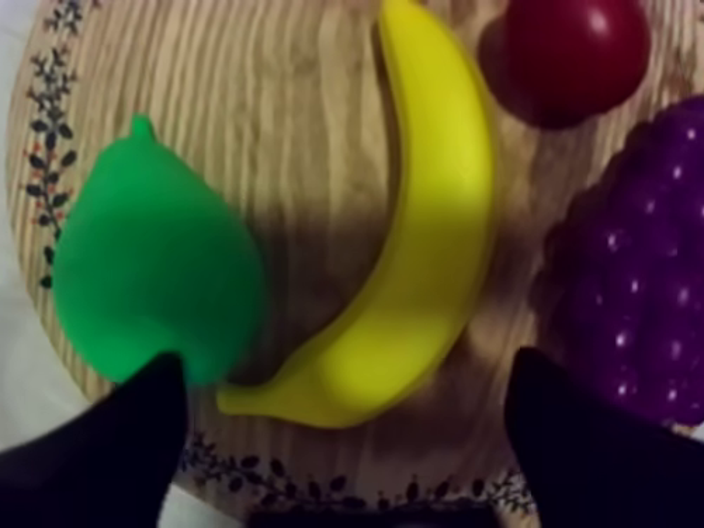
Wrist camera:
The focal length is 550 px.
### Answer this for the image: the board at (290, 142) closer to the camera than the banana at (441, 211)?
Nope

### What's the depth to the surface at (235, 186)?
19.7 cm

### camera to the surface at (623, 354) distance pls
15.5 cm

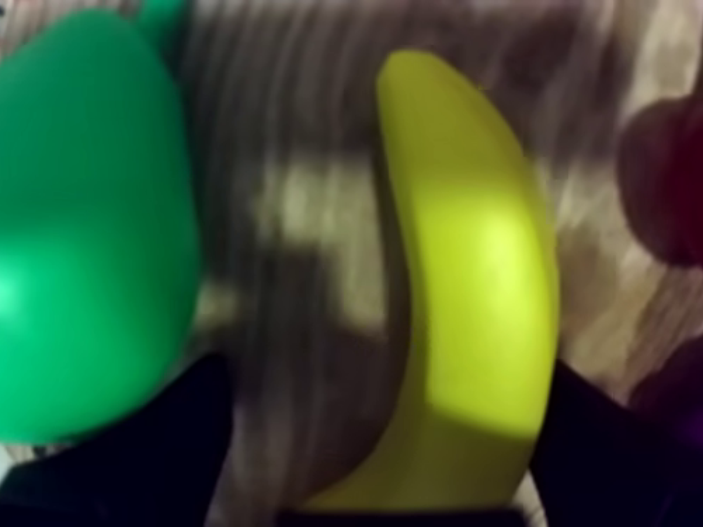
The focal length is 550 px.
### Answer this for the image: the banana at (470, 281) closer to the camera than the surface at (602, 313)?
Yep

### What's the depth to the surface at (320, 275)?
13.3 cm

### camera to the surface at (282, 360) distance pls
14.2 cm

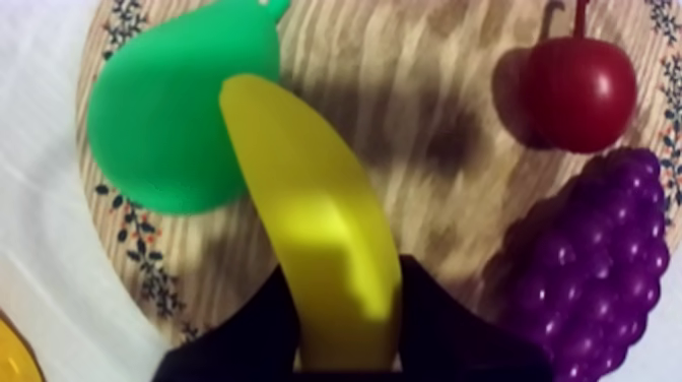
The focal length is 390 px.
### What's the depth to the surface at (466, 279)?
18.3 cm

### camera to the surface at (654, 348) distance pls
19.6 cm

